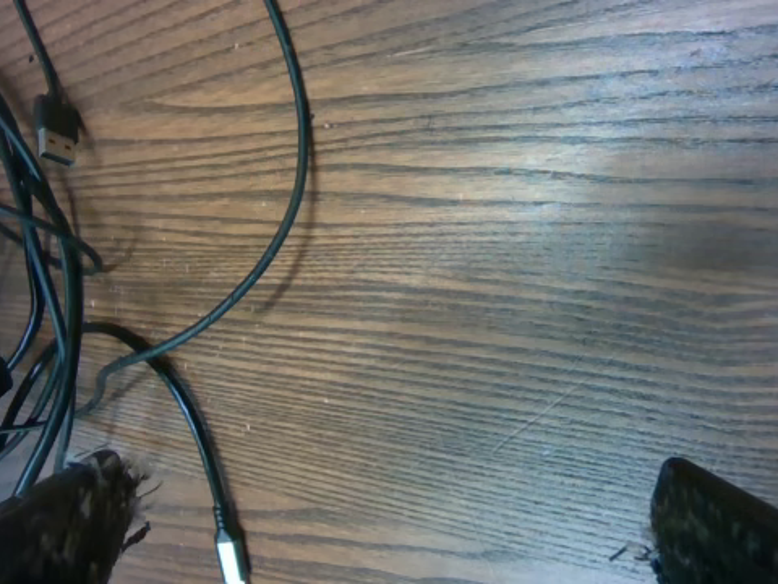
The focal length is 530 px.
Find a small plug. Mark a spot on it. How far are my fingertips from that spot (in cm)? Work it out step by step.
Where the fingertips would meet: pixel (399, 482), depth ~ 9.5 cm
Small plug: pixel (57, 120), depth ~ 21.5 cm
Ahead = object depth - fingertip depth = 21.5 - 9.5 = 12.0 cm
Right of the fingertips ~ -14.1 cm
Down from the fingertips ~ -10.4 cm
Distance = sqrt(ahead**2 + right**2 + down**2) = sqrt(12.0**2 + (-14.1)**2 + (-10.4)**2) = 21.2 cm
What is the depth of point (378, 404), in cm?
18.9
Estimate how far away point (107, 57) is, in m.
0.21
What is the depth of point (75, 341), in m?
0.23
